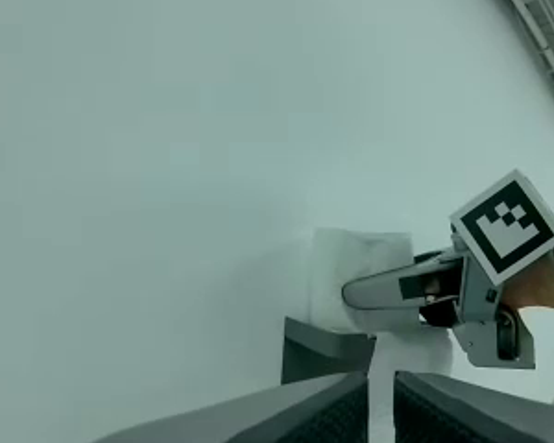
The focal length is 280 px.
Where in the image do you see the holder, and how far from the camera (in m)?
(320, 347), 0.229 m

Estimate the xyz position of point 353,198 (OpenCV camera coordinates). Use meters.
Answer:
(0.096, -0.030, 0.348)

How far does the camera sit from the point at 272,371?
0.275m

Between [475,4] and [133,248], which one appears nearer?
[133,248]

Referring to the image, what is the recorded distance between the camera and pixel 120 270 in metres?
0.240

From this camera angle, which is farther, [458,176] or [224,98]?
[458,176]

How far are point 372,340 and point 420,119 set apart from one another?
396 millimetres

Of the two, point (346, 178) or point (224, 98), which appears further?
point (346, 178)

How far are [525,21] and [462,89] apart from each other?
1.153 meters

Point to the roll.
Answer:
[357,257]

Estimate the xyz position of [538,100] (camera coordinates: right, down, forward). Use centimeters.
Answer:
(123.5, -65.1, 91.7)

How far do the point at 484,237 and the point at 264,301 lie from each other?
21.4 centimetres

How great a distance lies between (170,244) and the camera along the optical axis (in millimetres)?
259

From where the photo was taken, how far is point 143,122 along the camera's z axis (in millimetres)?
260

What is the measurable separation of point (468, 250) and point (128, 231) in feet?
0.908

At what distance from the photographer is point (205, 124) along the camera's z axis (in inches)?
11.16

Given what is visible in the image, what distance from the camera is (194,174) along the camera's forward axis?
0.275 m

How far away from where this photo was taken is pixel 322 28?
35.9 cm

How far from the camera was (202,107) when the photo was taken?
0.929 ft
